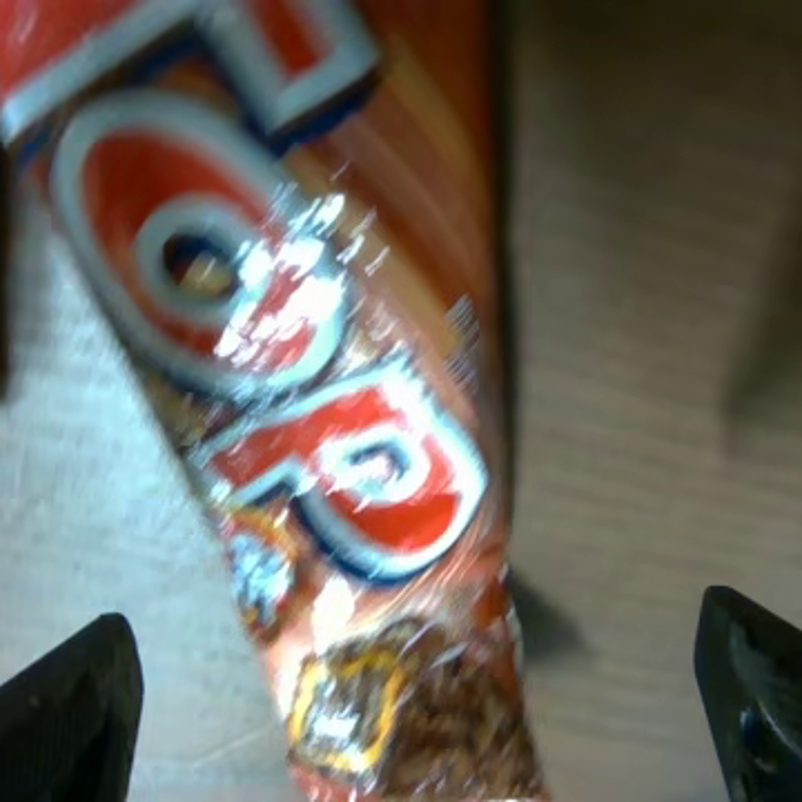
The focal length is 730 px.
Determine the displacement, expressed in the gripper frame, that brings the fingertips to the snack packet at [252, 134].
12 millimeters left, 66 millimeters up, 7 millimeters back
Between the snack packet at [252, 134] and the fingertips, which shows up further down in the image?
the fingertips
